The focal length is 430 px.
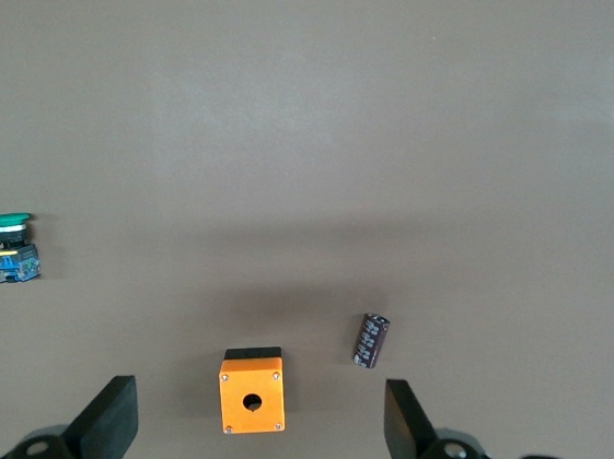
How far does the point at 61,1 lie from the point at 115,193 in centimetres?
21.6

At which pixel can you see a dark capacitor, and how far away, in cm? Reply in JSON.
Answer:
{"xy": [371, 338], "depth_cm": 52.4}

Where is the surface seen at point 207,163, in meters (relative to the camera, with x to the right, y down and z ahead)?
(-0.118, -0.078, 0.497)

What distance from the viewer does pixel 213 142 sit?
493mm

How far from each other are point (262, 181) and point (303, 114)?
0.093m

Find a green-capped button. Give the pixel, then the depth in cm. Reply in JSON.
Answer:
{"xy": [12, 246], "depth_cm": 46.8}

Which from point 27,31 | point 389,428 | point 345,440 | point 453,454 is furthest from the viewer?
point 345,440

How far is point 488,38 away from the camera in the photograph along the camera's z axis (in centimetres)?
49.6

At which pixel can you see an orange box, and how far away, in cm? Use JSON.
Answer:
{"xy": [252, 390], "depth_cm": 48.3}

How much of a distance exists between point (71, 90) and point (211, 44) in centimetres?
16.8

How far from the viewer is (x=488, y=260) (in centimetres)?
54.3

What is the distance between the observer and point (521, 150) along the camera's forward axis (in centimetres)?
52.1

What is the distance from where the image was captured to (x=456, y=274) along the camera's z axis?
54.3 cm

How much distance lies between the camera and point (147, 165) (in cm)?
49.2

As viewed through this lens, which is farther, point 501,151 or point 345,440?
point 345,440

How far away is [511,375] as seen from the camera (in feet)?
1.883

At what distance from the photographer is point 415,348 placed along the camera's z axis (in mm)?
557

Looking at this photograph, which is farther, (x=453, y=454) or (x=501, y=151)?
(x=501, y=151)

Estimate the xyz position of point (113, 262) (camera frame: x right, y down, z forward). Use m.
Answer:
(-0.237, 0.041, 0.509)

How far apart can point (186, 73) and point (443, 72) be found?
0.297 meters
